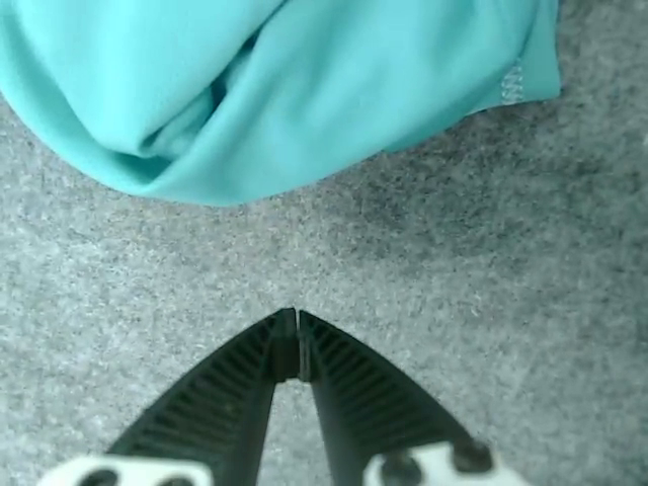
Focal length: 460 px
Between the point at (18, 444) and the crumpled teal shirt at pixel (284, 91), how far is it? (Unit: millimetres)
196 millimeters.
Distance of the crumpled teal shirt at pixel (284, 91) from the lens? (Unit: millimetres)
117 millimeters.
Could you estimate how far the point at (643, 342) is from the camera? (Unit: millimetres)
165 millimeters.
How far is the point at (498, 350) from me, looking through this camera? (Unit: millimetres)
170 millimeters.
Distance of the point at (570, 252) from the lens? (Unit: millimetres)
159 millimeters.
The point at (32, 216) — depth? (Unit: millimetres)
174 millimeters.
